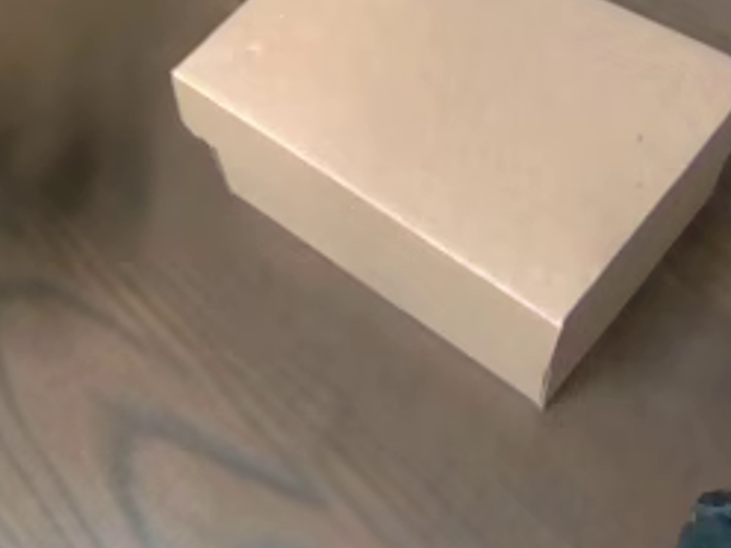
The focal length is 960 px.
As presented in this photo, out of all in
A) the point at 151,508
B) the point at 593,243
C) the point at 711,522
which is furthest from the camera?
the point at 151,508

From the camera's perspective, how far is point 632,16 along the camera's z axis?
0.405m

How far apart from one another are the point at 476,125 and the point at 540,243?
0.056m

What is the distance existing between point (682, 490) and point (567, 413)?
5.3 cm

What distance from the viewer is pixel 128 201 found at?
0.512 metres

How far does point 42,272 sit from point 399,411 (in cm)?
20.4

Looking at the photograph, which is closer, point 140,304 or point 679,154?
point 679,154

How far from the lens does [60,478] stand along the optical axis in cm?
44.7

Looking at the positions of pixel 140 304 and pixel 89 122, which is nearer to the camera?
pixel 140 304

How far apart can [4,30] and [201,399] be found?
0.957 feet

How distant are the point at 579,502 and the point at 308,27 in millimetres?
231

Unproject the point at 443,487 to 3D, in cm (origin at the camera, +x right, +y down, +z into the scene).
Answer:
(3.1, 9.2, 43.1)

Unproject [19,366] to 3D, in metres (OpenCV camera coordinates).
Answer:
(-0.178, 0.048, 0.474)

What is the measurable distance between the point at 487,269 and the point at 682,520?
144mm

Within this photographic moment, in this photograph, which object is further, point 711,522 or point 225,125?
point 225,125

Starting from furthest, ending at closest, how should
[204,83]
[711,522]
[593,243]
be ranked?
1. [204,83]
2. [593,243]
3. [711,522]

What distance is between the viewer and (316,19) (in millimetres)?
417

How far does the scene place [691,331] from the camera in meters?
0.453

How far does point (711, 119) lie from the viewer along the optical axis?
1.244ft

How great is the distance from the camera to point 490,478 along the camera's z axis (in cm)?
43.1

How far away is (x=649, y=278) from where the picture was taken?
46.5cm

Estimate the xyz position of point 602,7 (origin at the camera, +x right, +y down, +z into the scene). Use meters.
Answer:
(0.095, -0.110, 0.408)

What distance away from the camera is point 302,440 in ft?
1.462
